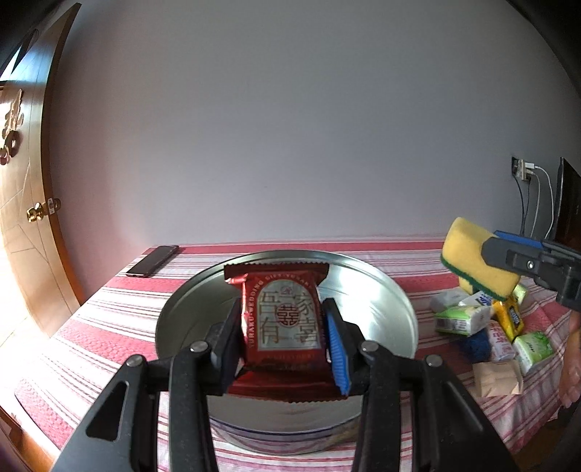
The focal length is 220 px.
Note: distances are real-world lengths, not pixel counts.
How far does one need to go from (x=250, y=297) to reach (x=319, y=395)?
0.179 feet

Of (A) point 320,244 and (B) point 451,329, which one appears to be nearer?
(B) point 451,329

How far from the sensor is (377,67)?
0.368m

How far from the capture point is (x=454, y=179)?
46.8 centimetres

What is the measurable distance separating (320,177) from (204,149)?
27.6 cm

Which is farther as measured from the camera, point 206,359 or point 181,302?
point 181,302

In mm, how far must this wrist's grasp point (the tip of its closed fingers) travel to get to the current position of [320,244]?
384

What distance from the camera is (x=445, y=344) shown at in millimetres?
195

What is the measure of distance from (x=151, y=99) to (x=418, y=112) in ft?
2.213

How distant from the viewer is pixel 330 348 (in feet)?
0.291

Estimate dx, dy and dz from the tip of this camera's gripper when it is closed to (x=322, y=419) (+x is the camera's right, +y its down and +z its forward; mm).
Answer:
(31, 105, 9)

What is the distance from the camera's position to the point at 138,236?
540 mm

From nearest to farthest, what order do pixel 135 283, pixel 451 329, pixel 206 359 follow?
1. pixel 206 359
2. pixel 451 329
3. pixel 135 283

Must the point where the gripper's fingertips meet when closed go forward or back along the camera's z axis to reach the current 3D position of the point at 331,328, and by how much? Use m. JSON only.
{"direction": "back", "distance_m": 0.040}

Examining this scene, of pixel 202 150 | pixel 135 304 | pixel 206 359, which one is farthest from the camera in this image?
pixel 202 150

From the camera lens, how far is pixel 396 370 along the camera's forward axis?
0.191 feet

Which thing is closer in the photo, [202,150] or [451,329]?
[451,329]

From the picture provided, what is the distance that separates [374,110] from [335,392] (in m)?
0.546

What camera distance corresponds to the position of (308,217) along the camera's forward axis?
521 mm

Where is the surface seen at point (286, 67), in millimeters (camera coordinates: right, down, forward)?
(6, -407, 381)

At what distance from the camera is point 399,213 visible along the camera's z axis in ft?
1.678

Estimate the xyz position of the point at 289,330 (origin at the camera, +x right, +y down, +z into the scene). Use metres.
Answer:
(0.003, 0.035, 0.091)

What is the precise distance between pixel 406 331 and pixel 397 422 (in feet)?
0.519

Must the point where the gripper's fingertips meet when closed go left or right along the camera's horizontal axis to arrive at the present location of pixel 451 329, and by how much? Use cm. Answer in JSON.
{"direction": "right", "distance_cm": 19.0}

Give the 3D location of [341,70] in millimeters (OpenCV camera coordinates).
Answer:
(133, -410, 380)

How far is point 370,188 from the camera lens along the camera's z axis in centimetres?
49.1

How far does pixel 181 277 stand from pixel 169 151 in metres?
0.312
